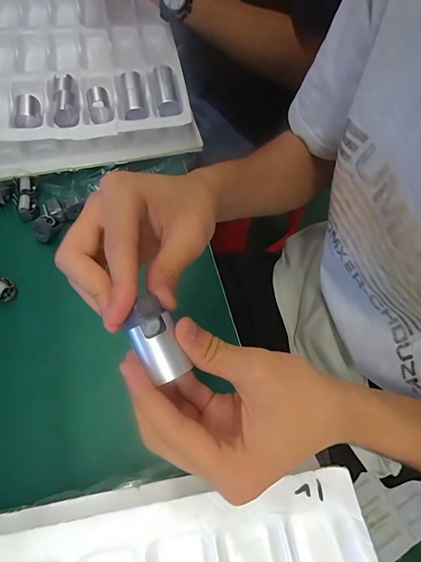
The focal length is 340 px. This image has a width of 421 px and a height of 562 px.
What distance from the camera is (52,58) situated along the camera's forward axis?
0.47 meters

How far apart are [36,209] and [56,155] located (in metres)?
0.08

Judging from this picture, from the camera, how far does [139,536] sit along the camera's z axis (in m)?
0.21

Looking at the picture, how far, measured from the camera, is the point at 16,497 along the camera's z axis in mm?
292

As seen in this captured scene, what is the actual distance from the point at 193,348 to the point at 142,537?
12.8 centimetres

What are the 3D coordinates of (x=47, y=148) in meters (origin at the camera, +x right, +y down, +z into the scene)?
(-0.203, -0.164, 0.419)

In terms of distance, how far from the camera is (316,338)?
0.43m

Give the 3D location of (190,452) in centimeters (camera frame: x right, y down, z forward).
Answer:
(-1.1, 9.0, 17.7)

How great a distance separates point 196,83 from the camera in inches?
22.07

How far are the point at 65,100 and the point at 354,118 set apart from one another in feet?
1.09

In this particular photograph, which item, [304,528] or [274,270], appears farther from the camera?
[274,270]

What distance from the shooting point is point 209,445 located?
7.00 inches

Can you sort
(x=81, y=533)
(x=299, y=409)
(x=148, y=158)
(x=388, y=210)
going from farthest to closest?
(x=148, y=158) > (x=388, y=210) > (x=81, y=533) > (x=299, y=409)

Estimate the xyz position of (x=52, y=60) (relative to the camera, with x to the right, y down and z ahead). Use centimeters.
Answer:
(-21.8, -30.1, 46.4)

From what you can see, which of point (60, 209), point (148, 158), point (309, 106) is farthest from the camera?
point (148, 158)

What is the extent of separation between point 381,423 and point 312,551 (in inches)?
3.96

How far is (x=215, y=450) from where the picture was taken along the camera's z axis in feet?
0.58

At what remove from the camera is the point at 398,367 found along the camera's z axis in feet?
1.04

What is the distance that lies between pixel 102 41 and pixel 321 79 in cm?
35.2

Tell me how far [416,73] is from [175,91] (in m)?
0.29

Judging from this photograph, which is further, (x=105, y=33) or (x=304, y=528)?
(x=105, y=33)

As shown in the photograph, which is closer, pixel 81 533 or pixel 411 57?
pixel 81 533

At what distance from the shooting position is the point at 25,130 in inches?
15.79
